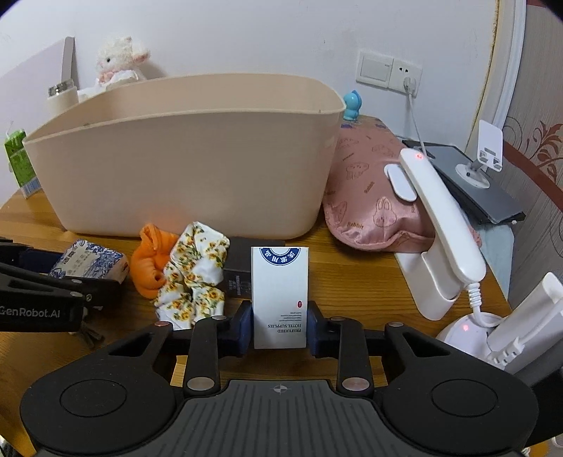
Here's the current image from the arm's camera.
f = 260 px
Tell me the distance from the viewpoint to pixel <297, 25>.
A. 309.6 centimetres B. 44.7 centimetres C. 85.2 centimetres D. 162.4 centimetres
B

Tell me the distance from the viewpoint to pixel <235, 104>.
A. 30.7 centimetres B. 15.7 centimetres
A

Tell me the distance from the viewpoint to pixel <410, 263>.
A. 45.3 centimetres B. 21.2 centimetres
B

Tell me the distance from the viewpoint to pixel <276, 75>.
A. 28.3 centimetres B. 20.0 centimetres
A

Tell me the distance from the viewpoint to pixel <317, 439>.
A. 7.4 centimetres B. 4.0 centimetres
B

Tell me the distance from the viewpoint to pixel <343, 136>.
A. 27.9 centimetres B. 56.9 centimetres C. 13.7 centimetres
A

